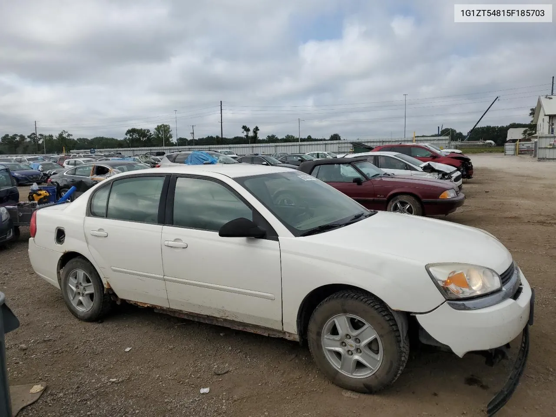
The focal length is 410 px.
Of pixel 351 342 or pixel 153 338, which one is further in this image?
pixel 153 338

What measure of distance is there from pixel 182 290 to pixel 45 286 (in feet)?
9.72

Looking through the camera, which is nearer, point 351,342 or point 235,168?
point 351,342

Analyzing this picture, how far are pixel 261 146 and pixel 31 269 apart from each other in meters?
50.9

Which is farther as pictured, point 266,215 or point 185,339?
point 185,339

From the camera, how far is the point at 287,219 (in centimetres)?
328

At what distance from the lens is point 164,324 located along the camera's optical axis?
4.19 meters

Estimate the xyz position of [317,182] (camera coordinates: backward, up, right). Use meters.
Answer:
(-4.25, 0.27, 0.40)

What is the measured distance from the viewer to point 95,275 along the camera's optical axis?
4.10 metres

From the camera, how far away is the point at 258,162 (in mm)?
23109

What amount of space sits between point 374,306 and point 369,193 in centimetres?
648

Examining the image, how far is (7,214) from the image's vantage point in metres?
7.67

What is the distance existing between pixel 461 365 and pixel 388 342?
3.09ft

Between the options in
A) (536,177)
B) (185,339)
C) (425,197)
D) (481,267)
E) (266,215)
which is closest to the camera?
(481,267)

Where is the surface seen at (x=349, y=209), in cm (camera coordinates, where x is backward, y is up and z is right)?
(-389, -1, 67)

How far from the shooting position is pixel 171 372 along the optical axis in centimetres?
331

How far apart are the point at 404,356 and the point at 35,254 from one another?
400cm

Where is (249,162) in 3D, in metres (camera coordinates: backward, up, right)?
(-22.95, 2.57, -1.55)

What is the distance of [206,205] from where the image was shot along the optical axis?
11.7 feet

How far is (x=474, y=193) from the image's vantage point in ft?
45.7

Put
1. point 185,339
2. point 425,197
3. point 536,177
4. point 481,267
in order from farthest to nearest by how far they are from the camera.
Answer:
point 536,177
point 425,197
point 185,339
point 481,267

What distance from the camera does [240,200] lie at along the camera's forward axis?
134 inches

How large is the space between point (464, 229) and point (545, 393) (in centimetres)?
135
